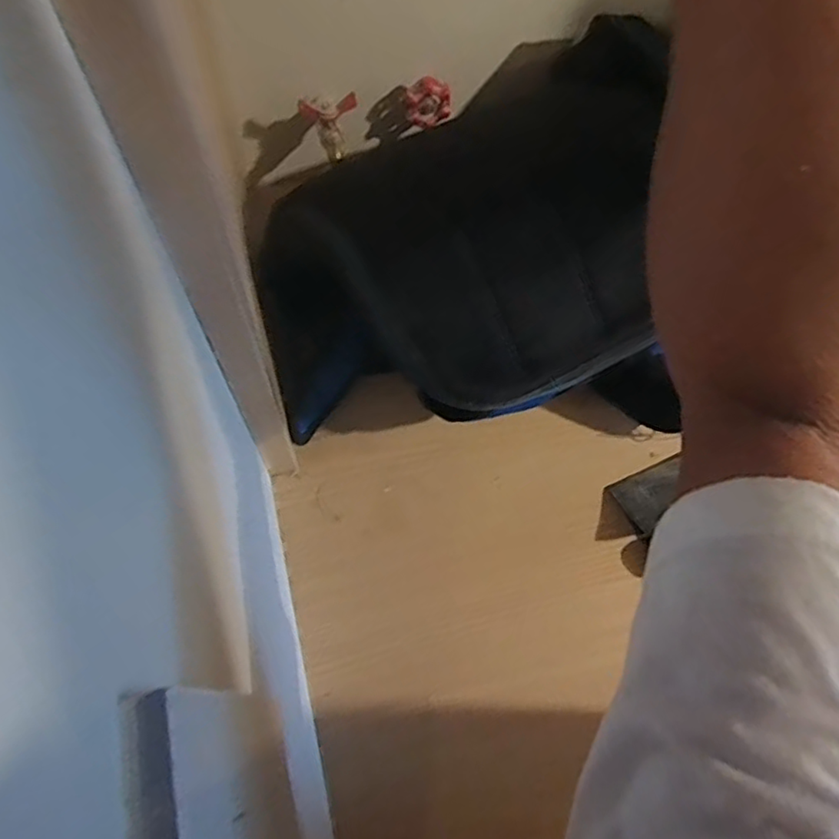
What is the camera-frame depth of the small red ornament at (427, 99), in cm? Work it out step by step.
Edge pixels: (426, 76), (426, 129)
Real size across the line of sight ≈ 5.2 cm
Apparent size = 129 - 76 = 53 px
Focal length ≈ 610 px
Distance = focal length · real size / apparent size = 610 · 5.2 / 53 = 59.8 cm
